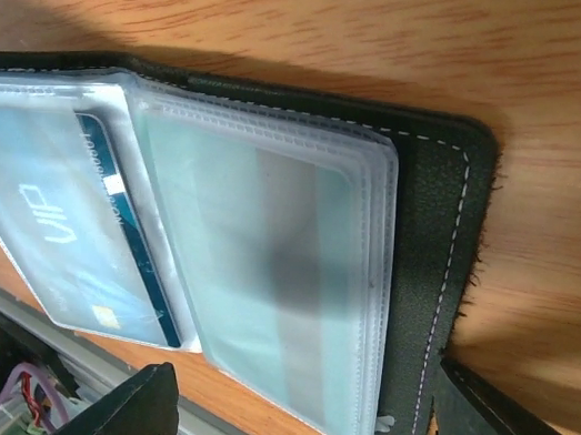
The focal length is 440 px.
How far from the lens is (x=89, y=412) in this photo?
0.07m

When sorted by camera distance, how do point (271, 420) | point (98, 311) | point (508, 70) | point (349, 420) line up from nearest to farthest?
point (508, 70) → point (349, 420) → point (98, 311) → point (271, 420)

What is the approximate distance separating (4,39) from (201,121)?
0.309 ft

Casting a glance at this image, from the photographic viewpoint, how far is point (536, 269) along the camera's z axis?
6.9 centimetres

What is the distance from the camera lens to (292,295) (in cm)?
9.5

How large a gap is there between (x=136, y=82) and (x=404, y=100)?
0.179 feet

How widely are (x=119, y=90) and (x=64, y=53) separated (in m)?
0.02

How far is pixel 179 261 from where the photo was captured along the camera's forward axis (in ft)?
0.38

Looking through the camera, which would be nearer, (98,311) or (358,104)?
(358,104)

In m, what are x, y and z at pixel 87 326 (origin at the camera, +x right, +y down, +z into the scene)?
(-0.075, 0.040, 0.160)

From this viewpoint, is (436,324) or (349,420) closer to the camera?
(436,324)

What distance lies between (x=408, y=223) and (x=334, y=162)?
0.02m

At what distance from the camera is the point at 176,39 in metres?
0.09

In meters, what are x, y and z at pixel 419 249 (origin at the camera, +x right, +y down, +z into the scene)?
(0.023, 0.006, 0.077)

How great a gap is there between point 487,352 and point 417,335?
0.045 feet

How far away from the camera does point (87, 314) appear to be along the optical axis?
154mm

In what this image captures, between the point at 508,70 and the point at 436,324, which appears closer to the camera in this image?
the point at 508,70

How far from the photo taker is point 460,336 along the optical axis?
0.285 ft

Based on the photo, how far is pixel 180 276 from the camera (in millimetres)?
121

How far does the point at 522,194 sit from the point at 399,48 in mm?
28

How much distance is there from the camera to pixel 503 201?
0.219 feet

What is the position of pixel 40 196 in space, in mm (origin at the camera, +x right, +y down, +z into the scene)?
(-68, -6, 121)

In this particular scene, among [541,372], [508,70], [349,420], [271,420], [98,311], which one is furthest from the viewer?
[271,420]
